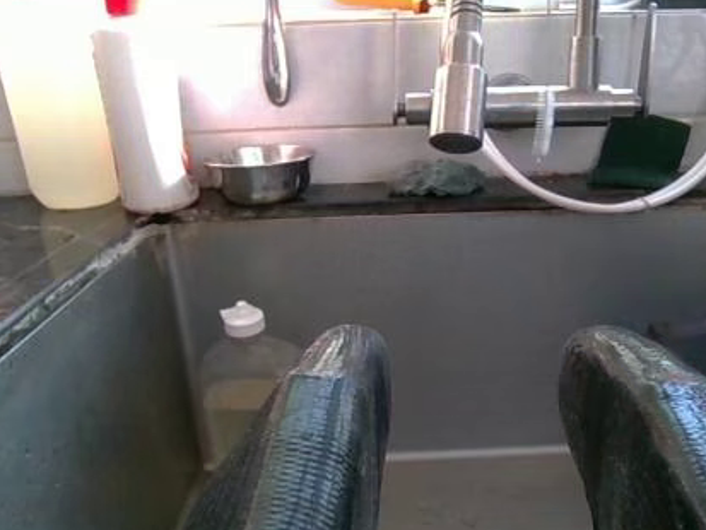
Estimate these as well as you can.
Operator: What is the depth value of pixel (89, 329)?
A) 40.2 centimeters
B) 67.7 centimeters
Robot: A
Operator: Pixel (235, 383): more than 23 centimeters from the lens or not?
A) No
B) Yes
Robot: B
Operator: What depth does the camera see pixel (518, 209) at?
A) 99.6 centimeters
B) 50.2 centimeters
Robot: B
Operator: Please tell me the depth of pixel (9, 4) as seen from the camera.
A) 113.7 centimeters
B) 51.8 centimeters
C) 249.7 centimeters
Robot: B
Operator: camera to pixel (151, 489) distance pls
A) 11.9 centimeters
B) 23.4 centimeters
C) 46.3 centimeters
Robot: C
